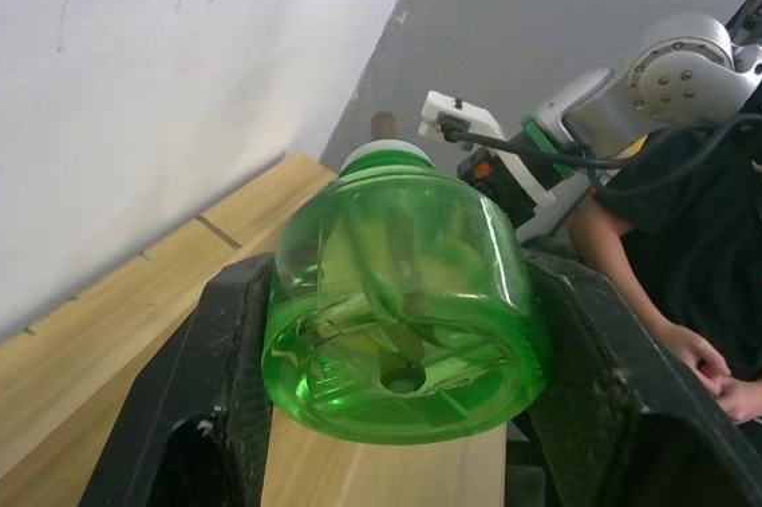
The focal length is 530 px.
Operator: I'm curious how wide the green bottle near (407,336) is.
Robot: 4.0 cm
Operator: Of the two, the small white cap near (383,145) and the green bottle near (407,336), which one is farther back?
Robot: the small white cap
